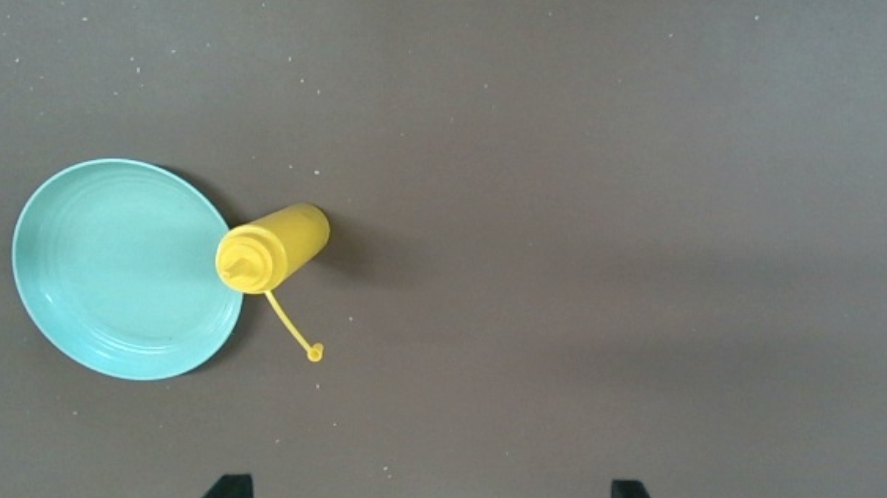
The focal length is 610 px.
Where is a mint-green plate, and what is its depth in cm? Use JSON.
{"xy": [115, 241], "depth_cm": 53.6}
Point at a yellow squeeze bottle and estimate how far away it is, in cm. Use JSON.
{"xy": [269, 249], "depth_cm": 39.8}
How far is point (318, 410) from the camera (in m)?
0.586
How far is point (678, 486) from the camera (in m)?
0.608
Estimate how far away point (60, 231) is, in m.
0.529
